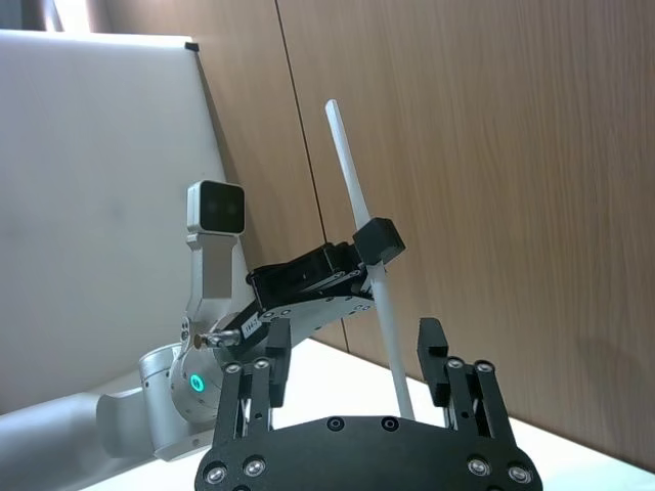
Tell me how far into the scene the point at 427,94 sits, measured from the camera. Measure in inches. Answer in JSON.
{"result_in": 18.4}

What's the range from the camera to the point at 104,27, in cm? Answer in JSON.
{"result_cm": 143.1}

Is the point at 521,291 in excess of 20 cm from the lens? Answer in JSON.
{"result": true}

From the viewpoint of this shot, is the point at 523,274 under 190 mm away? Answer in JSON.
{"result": false}

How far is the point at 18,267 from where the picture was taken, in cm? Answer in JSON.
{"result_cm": 74.3}

